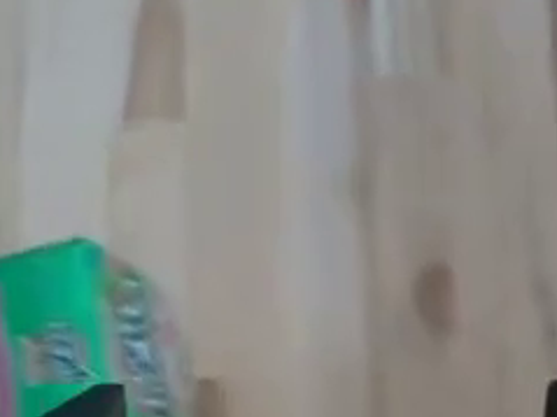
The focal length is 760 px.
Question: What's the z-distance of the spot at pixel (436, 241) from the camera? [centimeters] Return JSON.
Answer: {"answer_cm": 36.0}

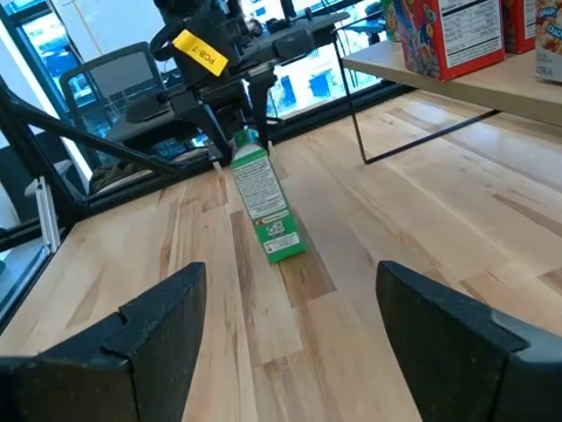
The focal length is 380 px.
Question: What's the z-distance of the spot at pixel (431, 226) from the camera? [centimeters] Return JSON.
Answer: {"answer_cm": 37.5}

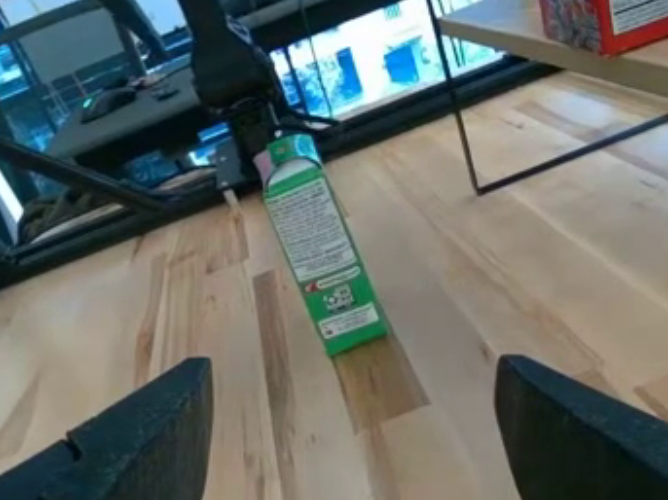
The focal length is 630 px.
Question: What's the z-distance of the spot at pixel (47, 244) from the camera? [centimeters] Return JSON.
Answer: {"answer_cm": 77.5}

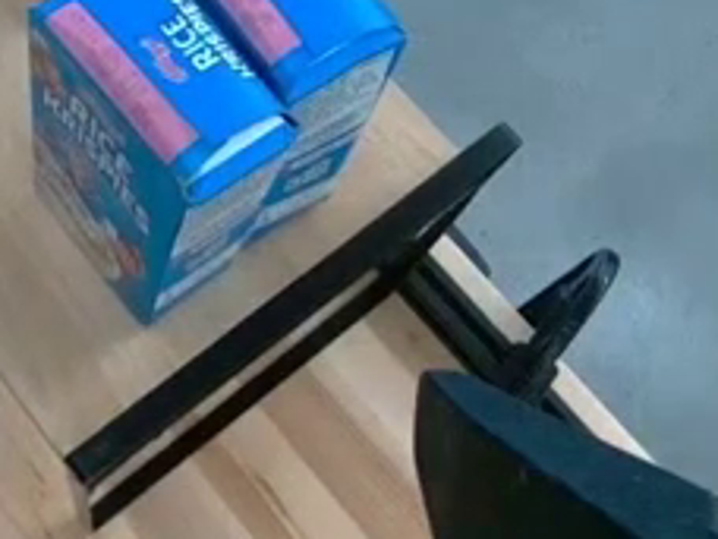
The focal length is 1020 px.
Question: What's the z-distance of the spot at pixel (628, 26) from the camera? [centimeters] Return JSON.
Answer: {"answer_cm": 173.5}

